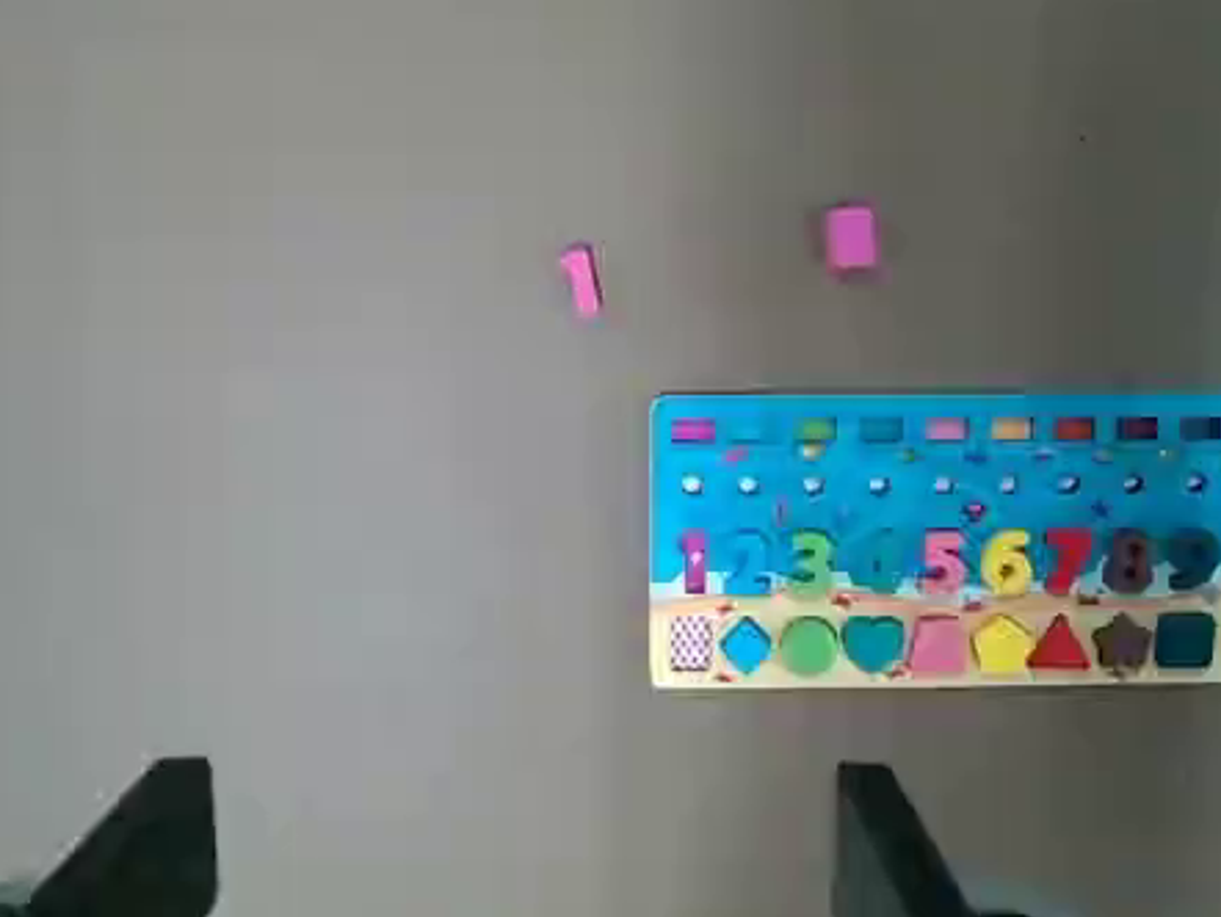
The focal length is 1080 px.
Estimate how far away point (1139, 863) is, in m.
0.671
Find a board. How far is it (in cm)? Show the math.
Position in the image: (843, 539)
Opposite edges: (1029, 396), (1029, 683)
Apparent size = 683 - 396 = 287 px
Actual size ≈ 17.6 cm
Distance = focal length × actual size / apparent size = 1080 × 17.6 / 287 = 66.2 cm
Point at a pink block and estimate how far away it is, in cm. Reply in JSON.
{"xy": [849, 225], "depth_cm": 60.1}
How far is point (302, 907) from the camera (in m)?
0.674
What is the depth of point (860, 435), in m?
0.625
